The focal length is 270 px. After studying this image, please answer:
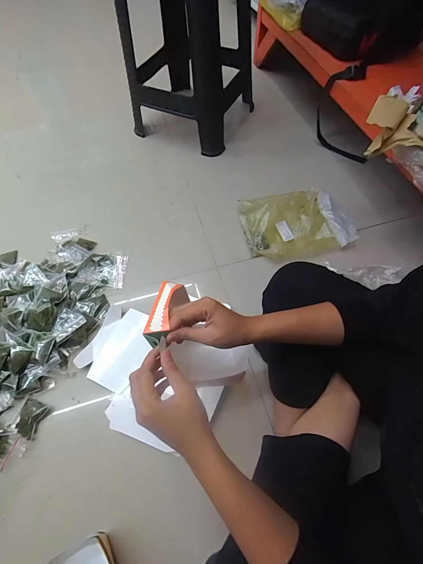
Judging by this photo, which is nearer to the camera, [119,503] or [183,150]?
[119,503]

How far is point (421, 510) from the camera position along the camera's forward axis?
0.318 meters

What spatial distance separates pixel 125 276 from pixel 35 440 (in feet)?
1.306

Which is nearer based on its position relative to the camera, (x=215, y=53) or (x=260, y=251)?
(x=260, y=251)

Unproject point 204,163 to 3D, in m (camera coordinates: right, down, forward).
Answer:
(-0.025, -0.420, 0.945)

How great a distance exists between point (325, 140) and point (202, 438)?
3.319 ft

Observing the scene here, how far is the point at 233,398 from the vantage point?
0.560 m

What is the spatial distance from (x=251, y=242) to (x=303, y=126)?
561mm

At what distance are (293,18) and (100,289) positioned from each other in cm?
111.8

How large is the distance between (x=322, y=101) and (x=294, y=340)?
31.85 inches

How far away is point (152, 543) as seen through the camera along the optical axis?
0.460m

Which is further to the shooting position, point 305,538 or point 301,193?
point 301,193

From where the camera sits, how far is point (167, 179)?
0.866 metres

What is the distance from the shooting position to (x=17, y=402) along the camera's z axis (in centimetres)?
56.9

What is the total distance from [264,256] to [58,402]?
1.921ft

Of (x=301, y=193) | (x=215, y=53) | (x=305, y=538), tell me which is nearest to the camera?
(x=305, y=538)

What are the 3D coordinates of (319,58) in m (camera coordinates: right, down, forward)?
(0.345, -0.711, 0.846)

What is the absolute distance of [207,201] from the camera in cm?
83.5

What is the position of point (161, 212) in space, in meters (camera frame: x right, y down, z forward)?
(-0.153, -0.211, 0.808)

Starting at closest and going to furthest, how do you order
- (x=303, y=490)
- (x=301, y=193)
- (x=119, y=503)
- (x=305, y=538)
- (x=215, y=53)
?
(x=305, y=538)
(x=303, y=490)
(x=119, y=503)
(x=301, y=193)
(x=215, y=53)

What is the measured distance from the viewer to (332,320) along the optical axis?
38.9cm

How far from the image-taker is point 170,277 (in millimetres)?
712

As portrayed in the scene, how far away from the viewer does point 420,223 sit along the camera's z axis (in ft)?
2.460
